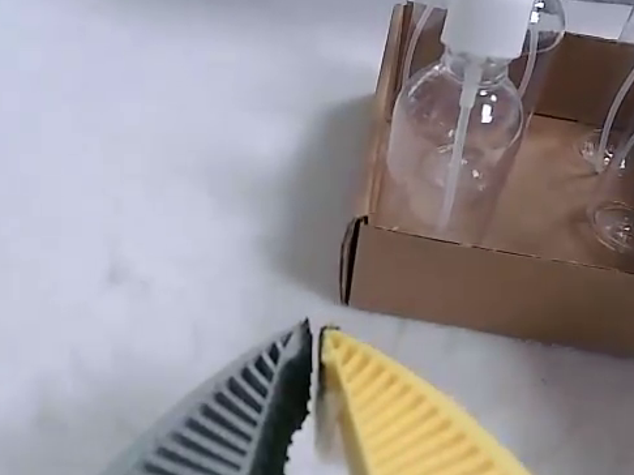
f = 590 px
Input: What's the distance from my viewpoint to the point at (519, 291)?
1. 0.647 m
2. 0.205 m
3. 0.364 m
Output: 2
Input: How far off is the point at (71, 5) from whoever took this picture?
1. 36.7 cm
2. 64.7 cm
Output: 1
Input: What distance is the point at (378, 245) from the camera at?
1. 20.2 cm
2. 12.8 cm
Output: 1
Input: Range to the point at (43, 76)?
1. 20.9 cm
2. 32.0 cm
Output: 2
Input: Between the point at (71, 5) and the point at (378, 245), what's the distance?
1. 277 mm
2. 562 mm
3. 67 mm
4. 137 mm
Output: 1
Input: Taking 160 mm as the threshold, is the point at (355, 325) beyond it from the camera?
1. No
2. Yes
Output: 2
